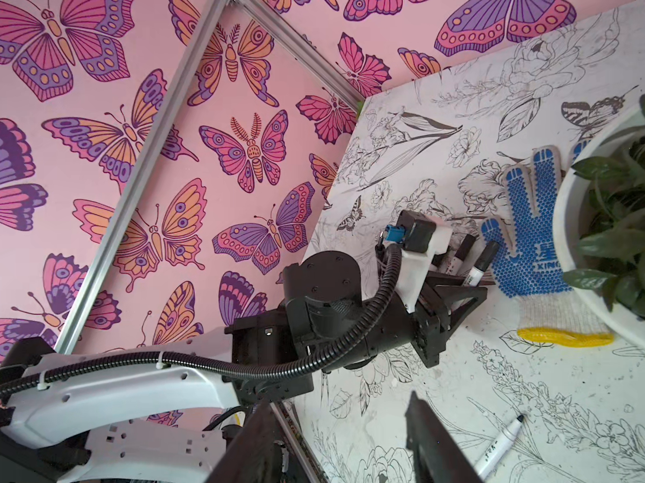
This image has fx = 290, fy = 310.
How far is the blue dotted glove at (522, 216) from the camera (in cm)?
36.3
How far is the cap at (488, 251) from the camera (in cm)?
30.8
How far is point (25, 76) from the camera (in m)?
0.500
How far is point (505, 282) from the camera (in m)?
0.345
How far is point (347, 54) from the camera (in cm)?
68.2
